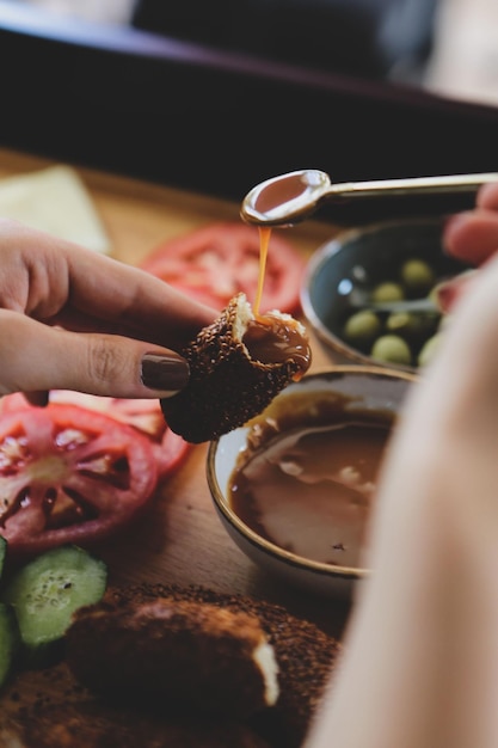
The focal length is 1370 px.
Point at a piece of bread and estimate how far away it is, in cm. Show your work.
Pixel: (173, 657)
Opposite edges: (66, 638), (276, 674)
Apparent span = √((276 - 66)² + (674 - 638)²) = 213 px
Real span ≈ 7.4 cm
Depth = focal length · real span / apparent span = 1370 · 7.4 / 213 = 47.6 cm
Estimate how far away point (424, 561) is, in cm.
33.4
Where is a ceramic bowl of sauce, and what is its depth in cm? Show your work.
Pixel: (309, 476)
Opposite edges: (266, 569), (360, 366)
Apparent span = √((360 - 266)² + (569 - 366)²) = 224 px
Real span ≈ 9.0 cm
Depth = focal length · real span / apparent span = 1370 · 9.0 / 224 = 55.0 cm
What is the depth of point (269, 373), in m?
0.522
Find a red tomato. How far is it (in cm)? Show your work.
Pixel: (229, 267)
Opposite edges: (146, 257), (301, 276)
Apparent span = √((301 - 146)² + (276 - 257)²) = 156 px
Real span ≈ 8.3 cm
Depth = focal length · real span / apparent span = 1370 · 8.3 / 156 = 72.9 cm
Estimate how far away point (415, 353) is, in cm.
65.7
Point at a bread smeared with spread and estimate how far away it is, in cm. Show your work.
Pixel: (237, 371)
Opposite edges: (173, 430), (291, 317)
Apparent span = √((291 - 173)² + (430 - 317)²) = 163 px
Real span ≈ 6.3 cm
Depth = focal length · real span / apparent span = 1370 · 6.3 / 163 = 53.0 cm
